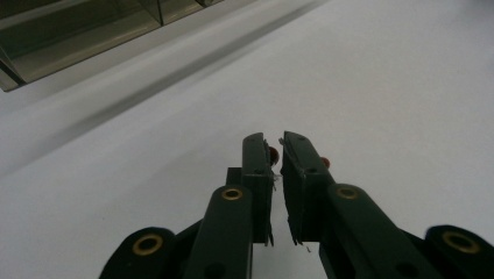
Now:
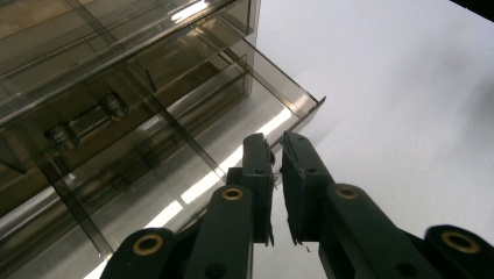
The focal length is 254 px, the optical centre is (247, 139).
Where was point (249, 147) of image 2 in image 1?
on the gripper
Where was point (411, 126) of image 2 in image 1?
[416, 0]
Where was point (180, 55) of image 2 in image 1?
out of view
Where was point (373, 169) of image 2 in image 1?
[379, 23]
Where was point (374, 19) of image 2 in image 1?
out of view
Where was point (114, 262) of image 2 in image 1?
on the gripper
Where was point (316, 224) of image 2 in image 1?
on the gripper
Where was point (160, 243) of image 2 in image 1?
on the gripper
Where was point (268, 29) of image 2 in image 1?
out of view
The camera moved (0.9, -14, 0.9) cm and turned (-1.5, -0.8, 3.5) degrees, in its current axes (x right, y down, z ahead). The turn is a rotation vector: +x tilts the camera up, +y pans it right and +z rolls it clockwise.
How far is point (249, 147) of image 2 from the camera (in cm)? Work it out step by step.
In image 1: it moves with the camera, so can't triangulate
Estimated depth ≈ 9.6 cm
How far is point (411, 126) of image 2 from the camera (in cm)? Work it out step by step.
In image 1: (416, 0)
Lens distortion: small
Without the rotation = (416, 0) rotated by (1.5, 0.8, -3.5) degrees = (415, -21)
Disparity in y = -21 - 126 = -147 px
Pixels from centre = -21 - 139 = -160 px
Depth = (focal length · move down - pixels from centre · move ahead) / disparity = (254 · (-14) - (-160) · 0.9) / (-147) = (-3556 - (-144)) / (-147) = -3412 / (-147) = 23.2 cm
